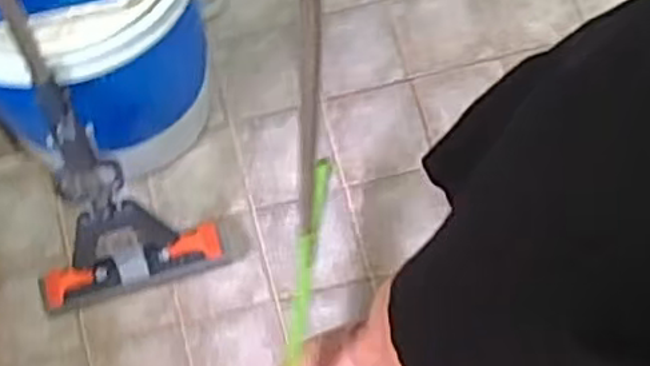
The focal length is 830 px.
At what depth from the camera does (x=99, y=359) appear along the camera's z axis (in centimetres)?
121.2

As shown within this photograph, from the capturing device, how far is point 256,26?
142.4 cm

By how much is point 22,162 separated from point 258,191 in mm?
375

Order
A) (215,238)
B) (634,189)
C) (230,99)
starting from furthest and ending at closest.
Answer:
(230,99)
(215,238)
(634,189)

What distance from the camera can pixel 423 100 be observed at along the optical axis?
1365 mm

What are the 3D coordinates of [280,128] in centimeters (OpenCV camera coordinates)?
(-7.3, -8.6, 134.3)

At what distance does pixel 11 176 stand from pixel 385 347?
63.2 centimetres

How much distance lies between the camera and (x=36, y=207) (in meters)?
1.232

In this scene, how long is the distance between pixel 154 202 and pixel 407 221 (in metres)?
0.393

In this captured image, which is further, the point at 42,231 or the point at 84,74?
the point at 42,231

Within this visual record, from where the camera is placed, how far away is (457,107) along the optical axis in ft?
4.447

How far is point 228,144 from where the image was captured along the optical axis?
51.86 inches

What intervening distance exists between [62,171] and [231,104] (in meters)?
0.414

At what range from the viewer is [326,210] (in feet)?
4.271

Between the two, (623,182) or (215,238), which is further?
(215,238)

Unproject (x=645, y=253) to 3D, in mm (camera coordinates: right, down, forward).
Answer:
(146, 33, 401)

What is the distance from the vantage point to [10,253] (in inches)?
49.75

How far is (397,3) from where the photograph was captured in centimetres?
141.8

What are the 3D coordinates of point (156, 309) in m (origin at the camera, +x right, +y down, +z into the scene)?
(-0.260, 0.194, 1.252)

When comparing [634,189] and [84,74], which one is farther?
[84,74]

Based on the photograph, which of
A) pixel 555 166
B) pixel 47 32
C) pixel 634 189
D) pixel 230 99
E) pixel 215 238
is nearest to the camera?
pixel 634 189

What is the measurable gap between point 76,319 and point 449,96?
0.681 m

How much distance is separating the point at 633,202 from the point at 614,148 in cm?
3.2
